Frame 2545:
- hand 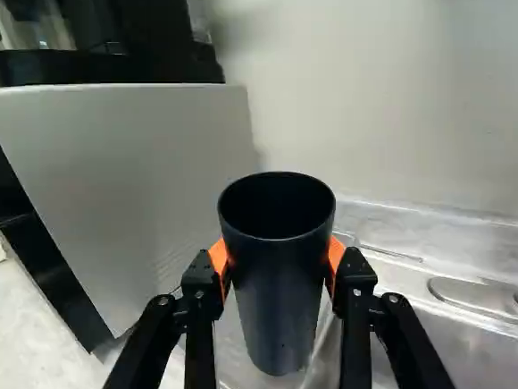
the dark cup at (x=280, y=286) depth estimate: 11.1 cm
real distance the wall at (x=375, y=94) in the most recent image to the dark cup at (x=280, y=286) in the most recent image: 38.1 cm
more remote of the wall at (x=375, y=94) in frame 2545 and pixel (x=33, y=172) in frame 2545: the wall at (x=375, y=94) in frame 2545
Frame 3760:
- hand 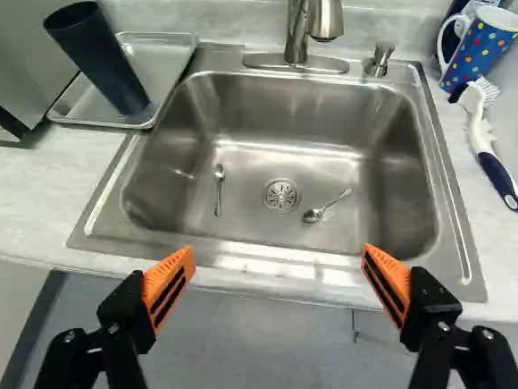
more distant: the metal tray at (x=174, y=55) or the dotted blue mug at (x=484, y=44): the metal tray
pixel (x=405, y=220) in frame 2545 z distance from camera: 37.8 cm
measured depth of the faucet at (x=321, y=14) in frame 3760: 26.1 cm
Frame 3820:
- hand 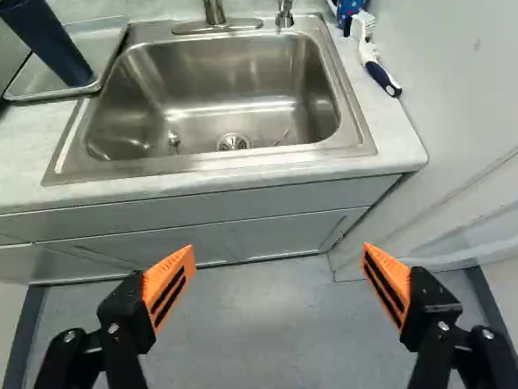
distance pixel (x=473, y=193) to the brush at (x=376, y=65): 33.2 cm
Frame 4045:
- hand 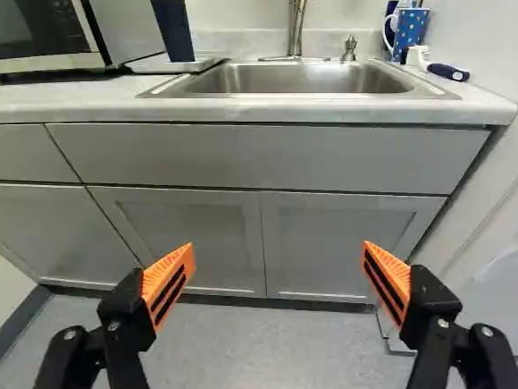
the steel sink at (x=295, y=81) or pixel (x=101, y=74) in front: pixel (x=101, y=74)
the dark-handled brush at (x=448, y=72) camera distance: 46.2 cm
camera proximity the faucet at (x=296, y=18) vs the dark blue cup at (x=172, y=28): the dark blue cup
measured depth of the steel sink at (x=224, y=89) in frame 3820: 67.1 cm
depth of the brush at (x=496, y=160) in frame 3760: 33.0 cm
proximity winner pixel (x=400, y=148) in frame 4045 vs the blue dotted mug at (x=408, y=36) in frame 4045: pixel (x=400, y=148) in frame 4045
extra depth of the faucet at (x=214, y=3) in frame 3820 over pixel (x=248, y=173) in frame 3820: 13.4 cm
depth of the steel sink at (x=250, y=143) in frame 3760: 64.9 cm
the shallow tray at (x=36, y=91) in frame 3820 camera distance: 47.9 cm
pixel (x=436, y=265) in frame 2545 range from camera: 34.9 cm
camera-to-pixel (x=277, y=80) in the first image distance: 44.8 cm
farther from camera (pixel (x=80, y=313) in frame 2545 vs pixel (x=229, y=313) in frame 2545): pixel (x=229, y=313) in frame 2545
